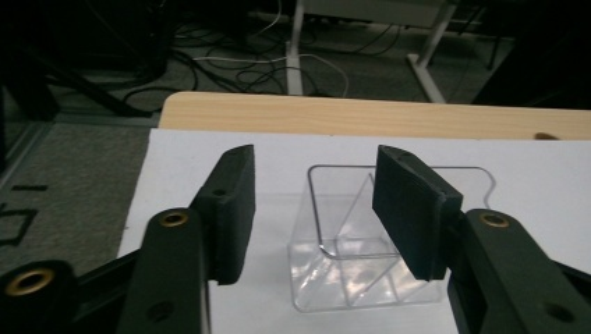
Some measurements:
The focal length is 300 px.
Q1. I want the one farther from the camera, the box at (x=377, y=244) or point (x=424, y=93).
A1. point (x=424, y=93)

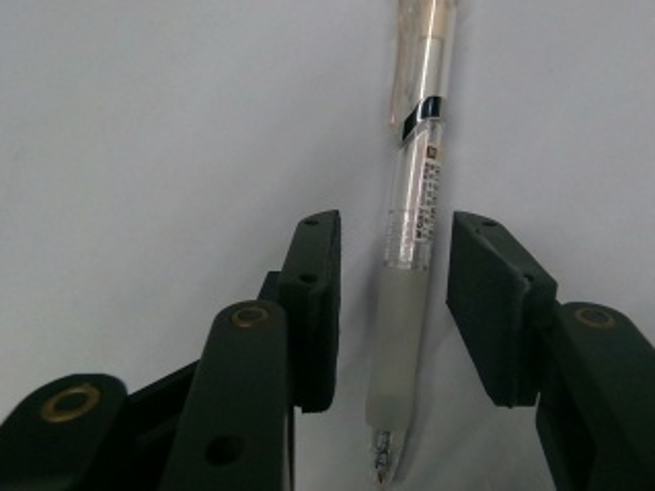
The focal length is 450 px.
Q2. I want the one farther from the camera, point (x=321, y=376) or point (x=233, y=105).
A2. point (x=233, y=105)

